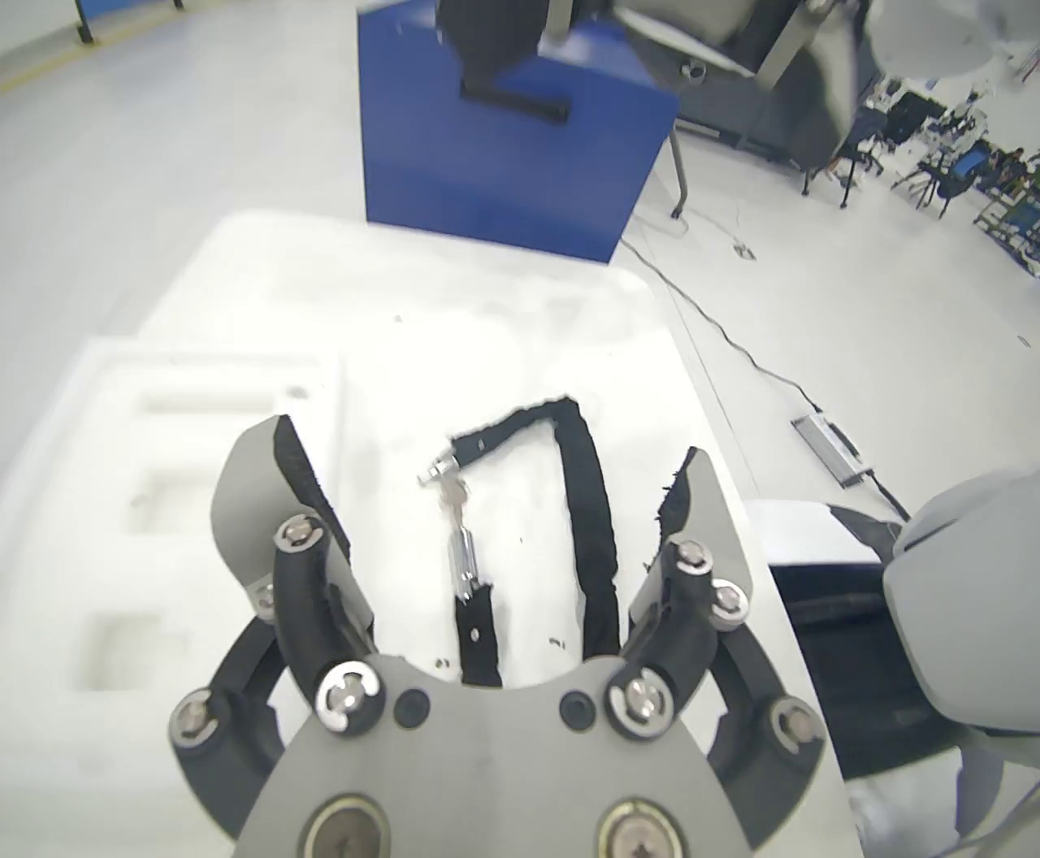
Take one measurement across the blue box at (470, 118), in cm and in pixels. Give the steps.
True span ~ 40.4 cm
Opposite edges: (360, 99), (658, 152)
Span in pixels = sqrt((658 - 360)**2 + (152 - 99)**2) = 303 px
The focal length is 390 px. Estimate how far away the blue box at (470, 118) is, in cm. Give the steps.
Depth = focal length * true span / span in pixels = 390 * 40.4 / 303 = 52.0 cm
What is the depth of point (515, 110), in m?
0.473
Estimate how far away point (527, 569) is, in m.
0.299
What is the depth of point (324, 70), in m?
2.543
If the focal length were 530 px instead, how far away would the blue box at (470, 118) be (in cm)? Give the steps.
Depth = focal length * true span / span in pixels = 530 * 40.4 / 303 = 70.7 cm
